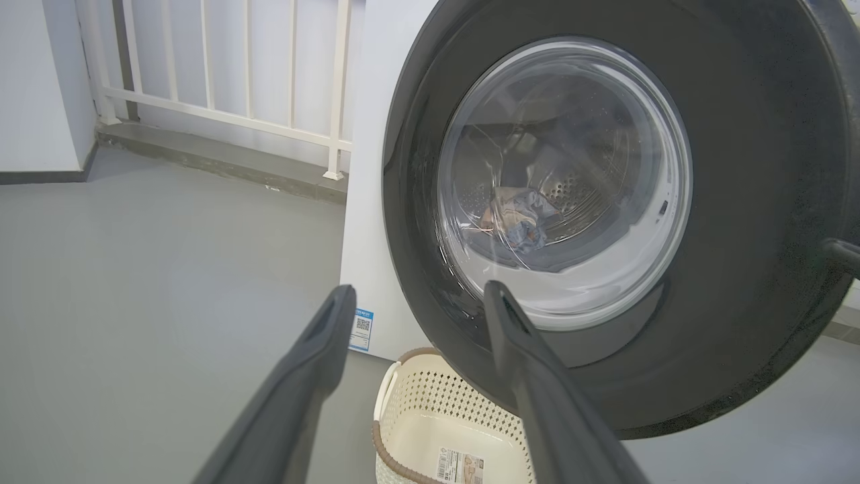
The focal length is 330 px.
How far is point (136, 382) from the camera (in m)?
0.521
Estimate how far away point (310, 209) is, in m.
1.208
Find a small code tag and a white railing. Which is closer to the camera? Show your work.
Small code tag: pixel (458, 464), depth ≈ 51.5 cm
White railing: pixel (105, 91), depth ≈ 115.0 cm
Comparison: 51.5 < 115.0
Closer to the camera: small code tag
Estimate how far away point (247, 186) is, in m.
1.272
